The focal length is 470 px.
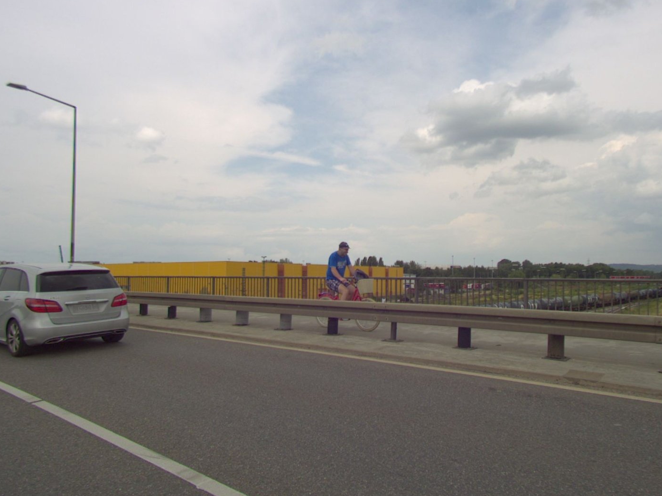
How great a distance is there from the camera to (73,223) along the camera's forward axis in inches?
850

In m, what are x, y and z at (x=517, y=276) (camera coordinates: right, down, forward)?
(3.65, 0.54, 9.16)

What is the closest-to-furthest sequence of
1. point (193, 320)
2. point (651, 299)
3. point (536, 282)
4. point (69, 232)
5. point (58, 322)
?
point (58, 322), point (651, 299), point (536, 282), point (193, 320), point (69, 232)

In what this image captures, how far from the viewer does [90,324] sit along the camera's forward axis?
7.37 m

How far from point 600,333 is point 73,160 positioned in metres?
22.3

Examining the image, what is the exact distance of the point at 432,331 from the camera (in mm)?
8760

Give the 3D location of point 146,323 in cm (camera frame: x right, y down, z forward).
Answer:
(-308, 123, 803)

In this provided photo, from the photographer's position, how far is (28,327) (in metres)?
7.56

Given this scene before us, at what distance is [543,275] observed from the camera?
352 inches

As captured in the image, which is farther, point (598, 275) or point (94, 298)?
point (598, 275)

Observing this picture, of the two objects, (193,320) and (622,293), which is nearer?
(622,293)

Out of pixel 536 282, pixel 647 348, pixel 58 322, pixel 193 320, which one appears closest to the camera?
pixel 647 348

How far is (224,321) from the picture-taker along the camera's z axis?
36.7ft

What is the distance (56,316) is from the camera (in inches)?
280

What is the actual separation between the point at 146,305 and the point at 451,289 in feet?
19.9

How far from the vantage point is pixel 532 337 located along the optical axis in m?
7.72

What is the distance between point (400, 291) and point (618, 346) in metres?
4.92

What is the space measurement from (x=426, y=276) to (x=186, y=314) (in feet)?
21.6

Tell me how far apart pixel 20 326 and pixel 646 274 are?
1031 centimetres

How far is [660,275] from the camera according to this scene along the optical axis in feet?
25.1

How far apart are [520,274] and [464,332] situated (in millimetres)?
1760

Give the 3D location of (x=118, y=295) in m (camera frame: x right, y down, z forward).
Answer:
(-3.40, 0.74, 7.72)

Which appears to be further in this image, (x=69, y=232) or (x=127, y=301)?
(x=69, y=232)
